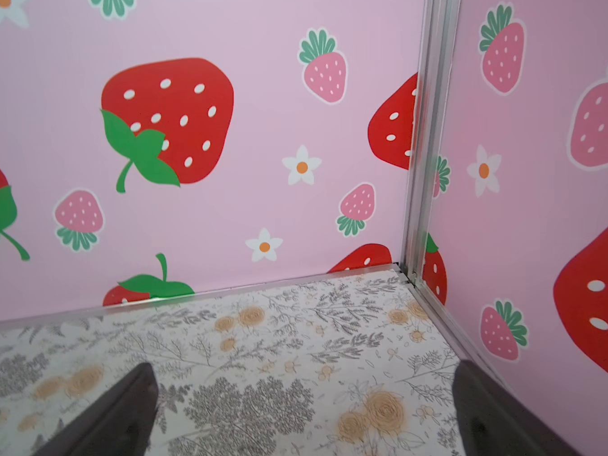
Query: Estimate how far from the lens the point at (365, 397) is.
Result: 35.8 cm
Query: Find the depth of the point at (572, 426).
Result: 32.7 cm
Query: Could you estimate how far the point at (85, 260) is from the camera?
Result: 49.2 cm
Query: how far away is the point at (572, 426) from the point at (365, 397)
Result: 21.3 cm
